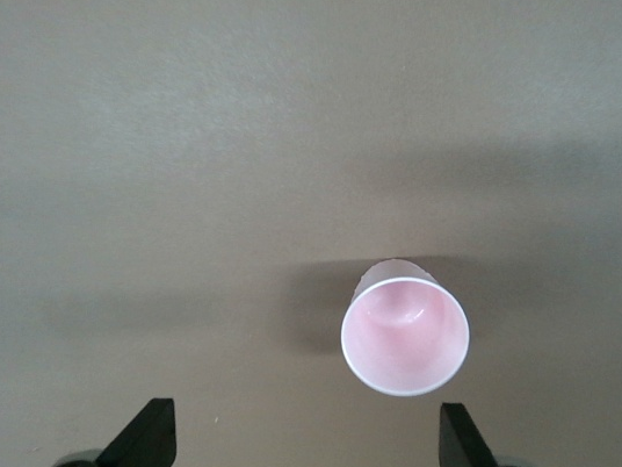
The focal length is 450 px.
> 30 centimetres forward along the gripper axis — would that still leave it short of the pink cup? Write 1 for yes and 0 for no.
0
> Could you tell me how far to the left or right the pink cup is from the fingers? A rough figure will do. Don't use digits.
right: six centimetres
